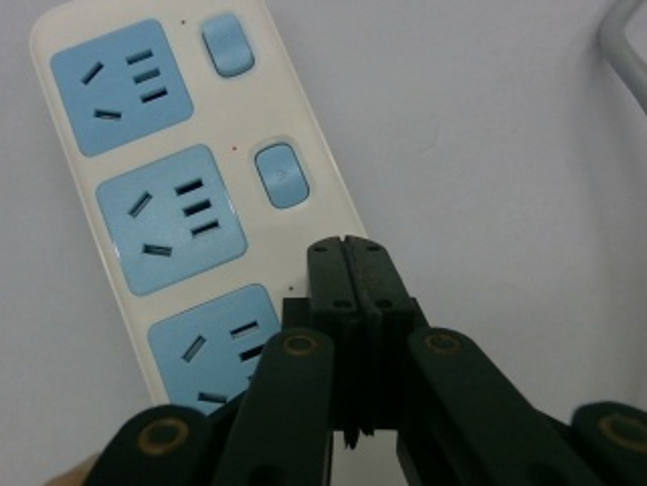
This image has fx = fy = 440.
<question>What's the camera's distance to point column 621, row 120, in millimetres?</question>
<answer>162</answer>
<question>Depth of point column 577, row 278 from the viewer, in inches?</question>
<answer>6.1</answer>
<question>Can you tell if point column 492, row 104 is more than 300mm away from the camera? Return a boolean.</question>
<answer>False</answer>
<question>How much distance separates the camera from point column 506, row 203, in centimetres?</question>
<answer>15.6</answer>
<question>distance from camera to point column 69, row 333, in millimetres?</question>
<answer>142</answer>
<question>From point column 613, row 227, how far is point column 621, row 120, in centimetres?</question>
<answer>4.0</answer>
